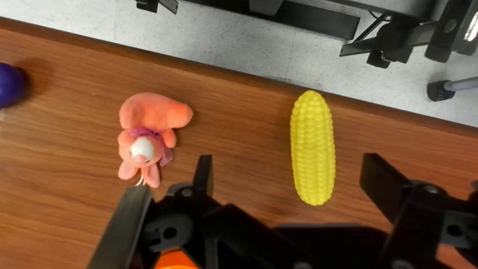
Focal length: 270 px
What's the grasp width for the yellow corn cob near x=313, y=149, in cm?
Answer:
Best guess: 3.2 centimetres.
length the yellow corn cob near x=313, y=149 please
Measure in cm.
Answer:
Maybe 8.9 centimetres.
The pink plush toy near x=149, y=111 to the yellow corn cob near x=313, y=149, how far, in cm?
Answer:
I get 12.7 centimetres.
